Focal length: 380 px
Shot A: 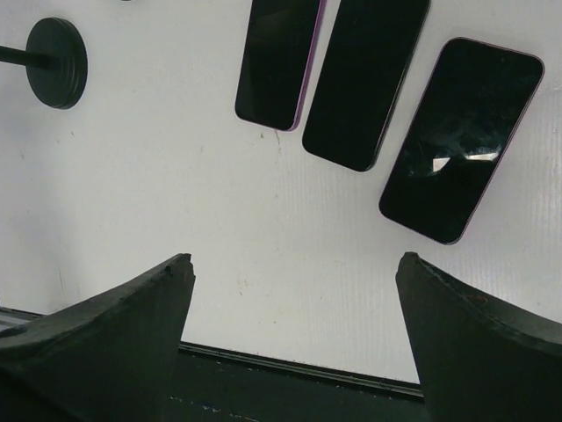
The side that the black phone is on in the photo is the right.
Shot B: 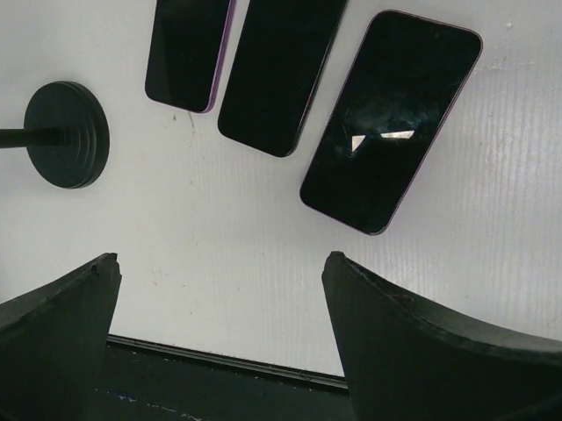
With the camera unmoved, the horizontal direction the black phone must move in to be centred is right.
